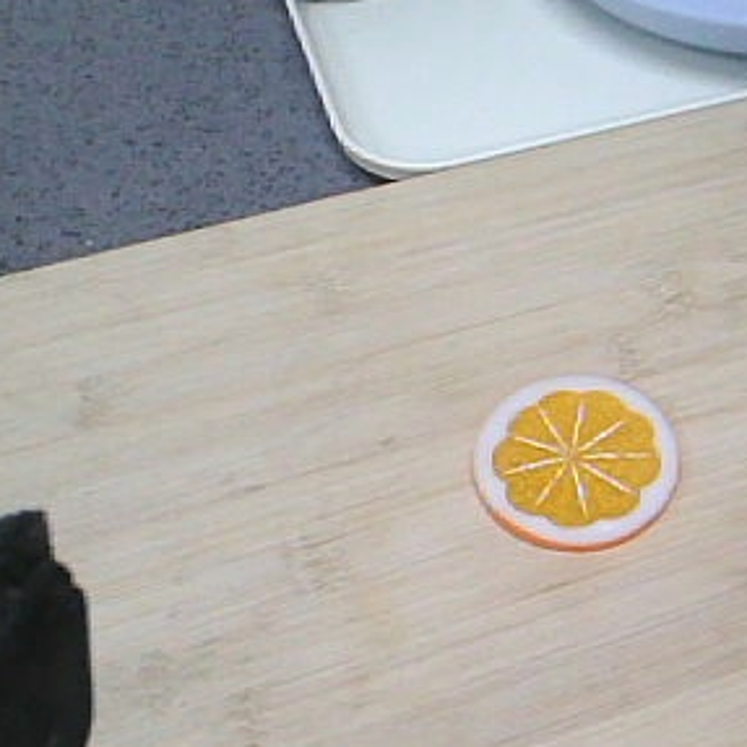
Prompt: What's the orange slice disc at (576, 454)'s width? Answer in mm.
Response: 56

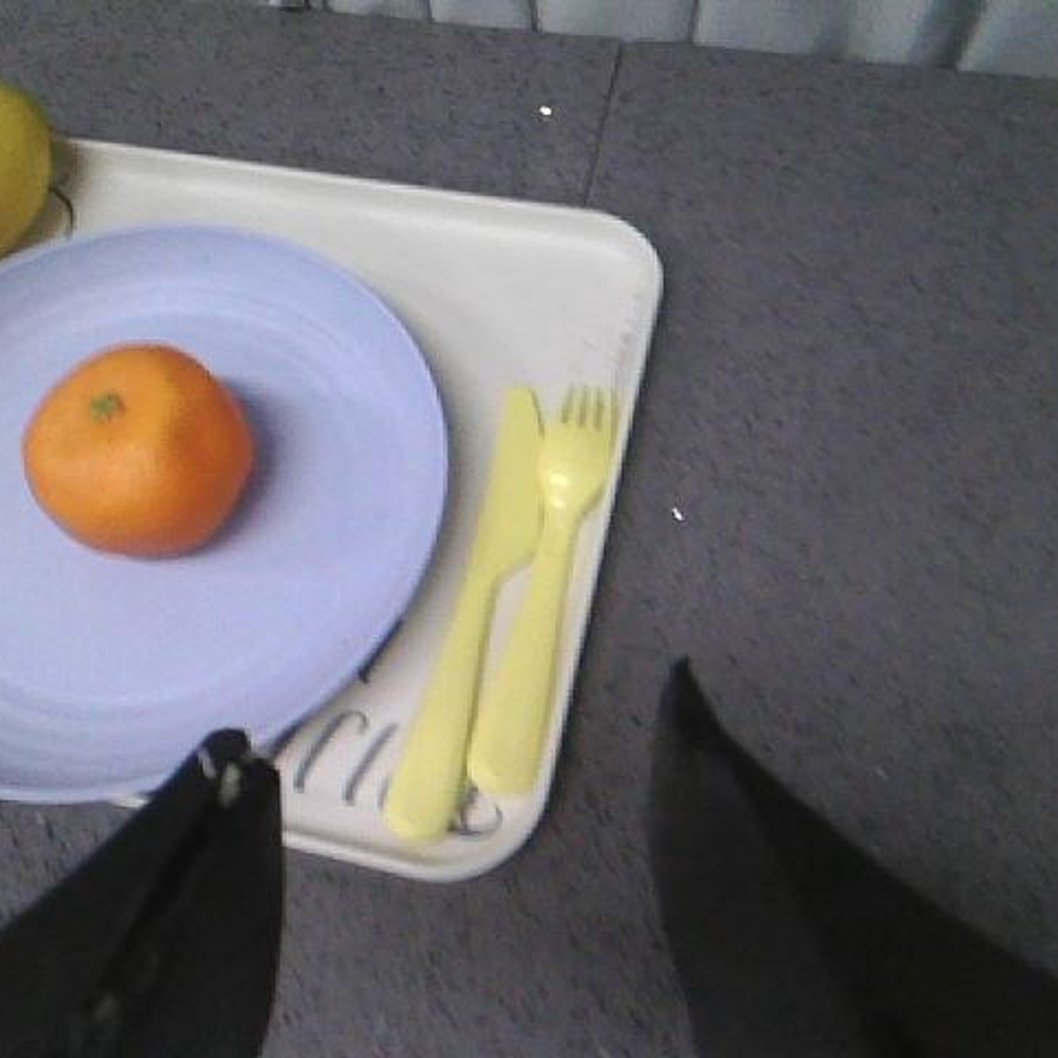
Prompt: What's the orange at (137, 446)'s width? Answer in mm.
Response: 68

